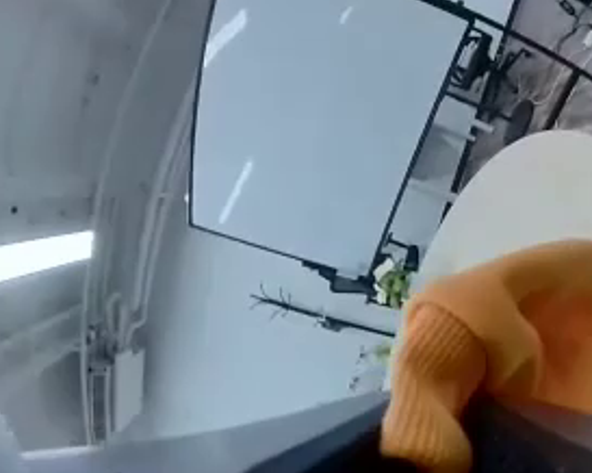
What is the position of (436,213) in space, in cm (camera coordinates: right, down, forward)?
(144.2, -24.5, 321.3)

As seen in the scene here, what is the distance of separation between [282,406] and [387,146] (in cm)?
350.7

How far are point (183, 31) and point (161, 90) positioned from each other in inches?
25.78

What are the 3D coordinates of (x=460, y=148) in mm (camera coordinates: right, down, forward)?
(1683, -968, 3108)

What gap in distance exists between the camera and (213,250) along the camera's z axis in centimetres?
374.0

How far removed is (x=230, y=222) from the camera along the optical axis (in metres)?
1.60

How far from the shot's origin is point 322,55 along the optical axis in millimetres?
1089

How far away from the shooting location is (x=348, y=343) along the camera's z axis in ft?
11.46

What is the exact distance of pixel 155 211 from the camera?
3245 millimetres

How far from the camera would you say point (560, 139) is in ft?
1.06

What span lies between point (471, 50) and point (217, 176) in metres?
2.65

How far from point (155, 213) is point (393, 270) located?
298.7 cm

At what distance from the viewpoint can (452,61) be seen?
947mm

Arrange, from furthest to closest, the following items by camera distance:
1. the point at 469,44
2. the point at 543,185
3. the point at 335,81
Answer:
the point at 469,44 > the point at 335,81 > the point at 543,185

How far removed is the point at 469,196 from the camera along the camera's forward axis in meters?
0.66

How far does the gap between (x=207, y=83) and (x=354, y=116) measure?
0.58m

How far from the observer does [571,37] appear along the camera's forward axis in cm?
144.7

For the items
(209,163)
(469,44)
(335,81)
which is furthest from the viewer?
(469,44)

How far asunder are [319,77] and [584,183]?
1039mm

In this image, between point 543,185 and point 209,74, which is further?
point 209,74

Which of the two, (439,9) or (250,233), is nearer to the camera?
(439,9)

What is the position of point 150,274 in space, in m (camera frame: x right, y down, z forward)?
(-1.471, 0.368, 3.500)

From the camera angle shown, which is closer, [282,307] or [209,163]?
[209,163]
